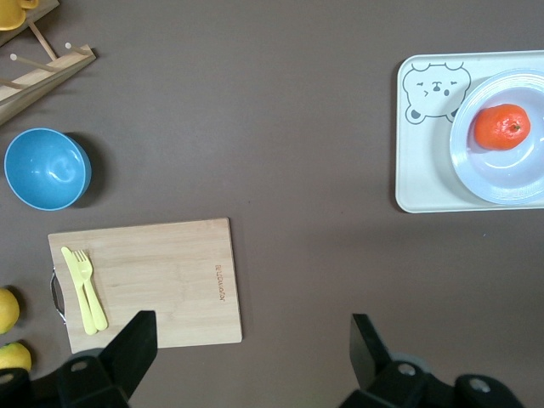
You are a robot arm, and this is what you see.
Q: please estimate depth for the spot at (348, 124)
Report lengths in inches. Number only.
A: 22.4
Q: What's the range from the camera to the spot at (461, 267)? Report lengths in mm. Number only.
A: 604
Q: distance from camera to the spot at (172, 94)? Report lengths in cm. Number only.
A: 56.4
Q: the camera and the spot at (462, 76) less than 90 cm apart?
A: yes
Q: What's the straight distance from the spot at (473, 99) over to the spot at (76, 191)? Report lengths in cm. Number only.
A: 68.8
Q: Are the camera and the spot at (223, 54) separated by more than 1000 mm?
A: no
